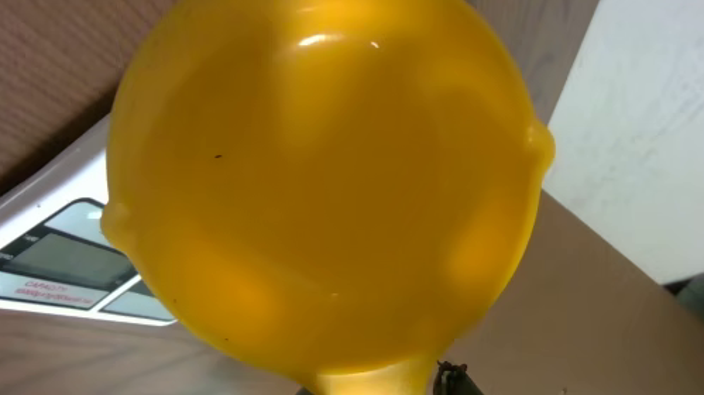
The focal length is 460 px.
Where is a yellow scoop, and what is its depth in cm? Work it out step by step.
Position in the image: (332, 146)
Edges: (111, 128), (511, 274)
Apparent span = √((511 − 111)² + (274 − 128)²) = 426 px
Actual span ≈ 8.3 cm
Distance from the camera = focal length × actual span ÷ apparent span = 460 × 8.3 ÷ 426 = 9.0 cm
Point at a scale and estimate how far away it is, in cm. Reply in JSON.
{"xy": [27, 258], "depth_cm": 16.8}
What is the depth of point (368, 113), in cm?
8.6
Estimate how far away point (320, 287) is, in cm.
8.9
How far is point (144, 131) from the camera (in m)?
0.082
